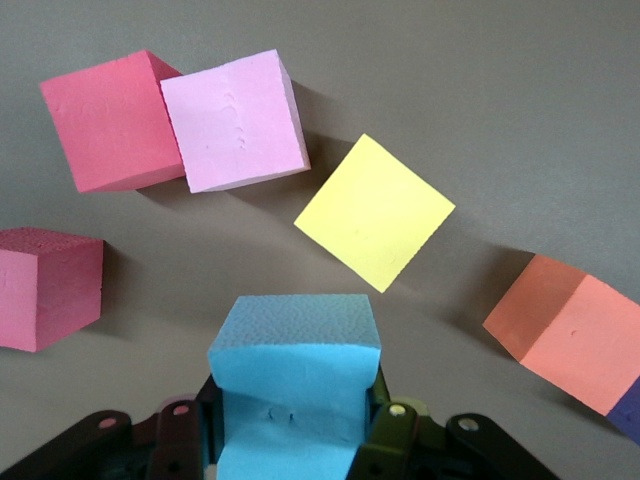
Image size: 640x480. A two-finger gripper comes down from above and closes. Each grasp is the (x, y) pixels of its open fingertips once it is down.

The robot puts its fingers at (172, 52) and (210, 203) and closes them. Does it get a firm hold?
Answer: Yes

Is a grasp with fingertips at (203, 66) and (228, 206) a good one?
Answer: Yes

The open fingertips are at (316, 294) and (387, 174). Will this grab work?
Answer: No

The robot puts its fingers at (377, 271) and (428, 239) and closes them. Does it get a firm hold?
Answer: No

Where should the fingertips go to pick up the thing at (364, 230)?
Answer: [[309, 251], [405, 147]]

